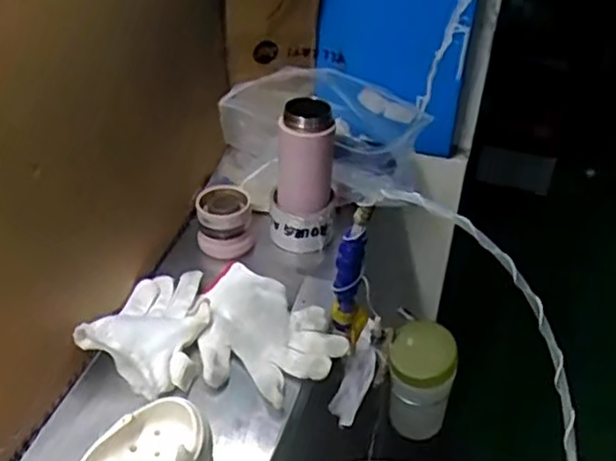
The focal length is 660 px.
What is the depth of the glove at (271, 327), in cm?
67.7
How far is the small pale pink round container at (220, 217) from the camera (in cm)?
81.3
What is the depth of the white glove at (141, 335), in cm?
67.7
